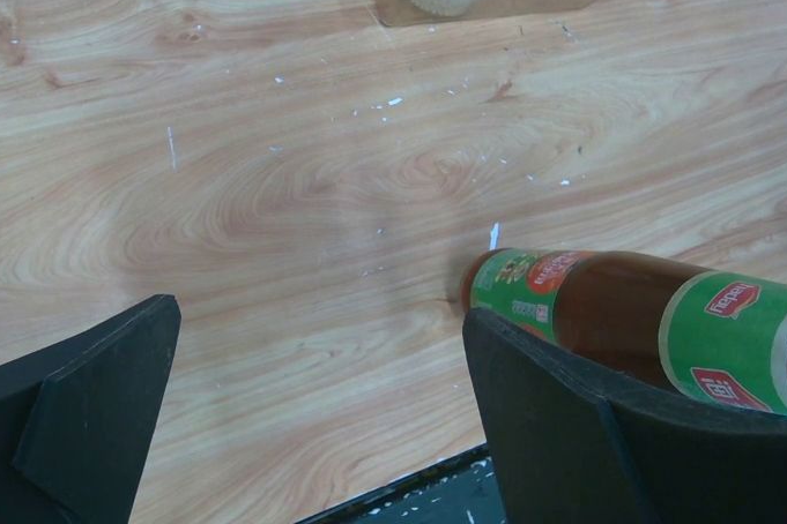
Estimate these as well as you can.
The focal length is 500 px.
**Question:** What left-right shift would put the TCP in line with the bottle at pixel (688, 327)? Give it in m.
**Answer:** Roughly 0.114m to the right for the bottle at pixel (688, 327).

